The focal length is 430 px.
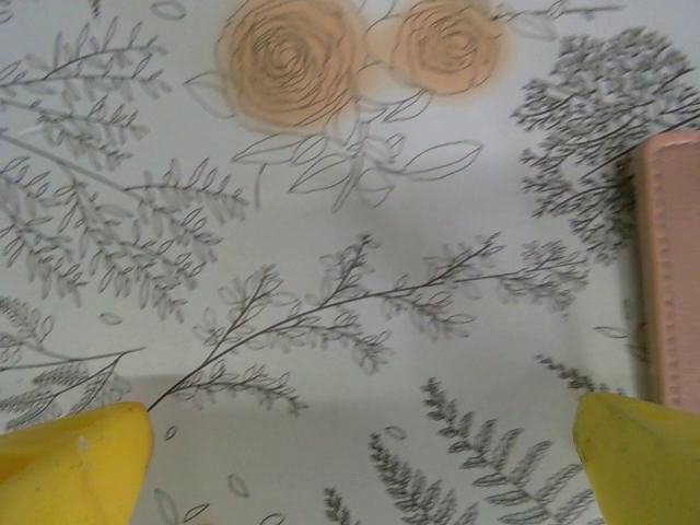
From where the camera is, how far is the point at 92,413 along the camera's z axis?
85 mm

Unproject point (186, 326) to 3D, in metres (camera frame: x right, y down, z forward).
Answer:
(-0.044, 0.017, 0.111)

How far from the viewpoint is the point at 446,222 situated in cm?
10.9

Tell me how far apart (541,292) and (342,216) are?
0.054 metres

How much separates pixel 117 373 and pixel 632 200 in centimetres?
14.1

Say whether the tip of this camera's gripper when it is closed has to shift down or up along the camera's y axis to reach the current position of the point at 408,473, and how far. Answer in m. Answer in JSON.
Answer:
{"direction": "down", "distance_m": 0.019}

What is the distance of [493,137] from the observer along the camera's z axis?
0.359 feet

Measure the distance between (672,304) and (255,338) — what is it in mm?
105

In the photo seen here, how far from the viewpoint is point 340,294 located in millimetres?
110

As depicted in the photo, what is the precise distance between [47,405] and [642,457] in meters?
0.137

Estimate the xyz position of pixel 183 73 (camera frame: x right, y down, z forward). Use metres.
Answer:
(-0.046, -0.051, 0.114)

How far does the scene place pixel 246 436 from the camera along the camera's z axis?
0.109 meters

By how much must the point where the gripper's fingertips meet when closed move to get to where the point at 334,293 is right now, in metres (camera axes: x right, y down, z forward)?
(-0.007, -0.027, 0.016)

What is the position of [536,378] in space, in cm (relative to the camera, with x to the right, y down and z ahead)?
(4.6, 2.9, 10.7)

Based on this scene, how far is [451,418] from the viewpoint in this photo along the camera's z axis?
0.107 meters

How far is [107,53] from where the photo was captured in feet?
0.377

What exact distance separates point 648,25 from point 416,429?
11.9cm

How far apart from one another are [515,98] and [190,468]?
127mm

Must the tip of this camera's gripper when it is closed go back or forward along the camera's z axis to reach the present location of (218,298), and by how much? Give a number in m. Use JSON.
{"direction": "forward", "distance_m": 0.017}

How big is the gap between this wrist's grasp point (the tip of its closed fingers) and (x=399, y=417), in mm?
18

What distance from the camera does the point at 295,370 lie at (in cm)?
10.9

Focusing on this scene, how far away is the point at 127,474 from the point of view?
3.41 inches
